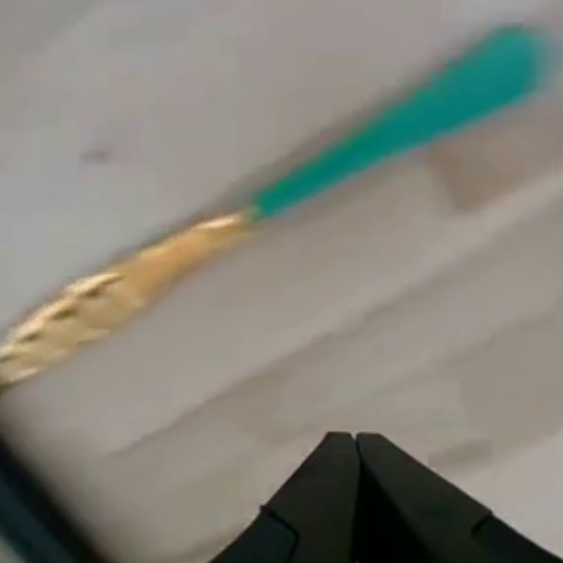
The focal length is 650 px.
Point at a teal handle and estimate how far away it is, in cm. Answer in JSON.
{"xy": [492, 78], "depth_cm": 19.6}
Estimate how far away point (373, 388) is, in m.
0.244
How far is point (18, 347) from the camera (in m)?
0.240
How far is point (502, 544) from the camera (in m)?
0.067
